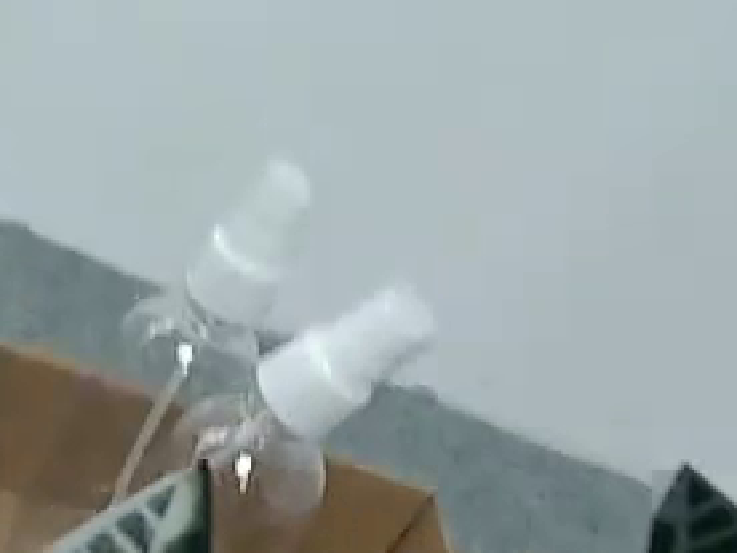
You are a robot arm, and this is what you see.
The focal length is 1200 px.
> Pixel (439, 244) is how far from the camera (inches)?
21 in
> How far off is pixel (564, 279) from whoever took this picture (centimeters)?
54 cm
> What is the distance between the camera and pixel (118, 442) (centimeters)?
36 cm
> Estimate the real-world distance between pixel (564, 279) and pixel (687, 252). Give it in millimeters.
56 mm
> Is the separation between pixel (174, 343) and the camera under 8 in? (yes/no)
no
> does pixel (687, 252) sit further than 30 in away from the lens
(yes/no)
no
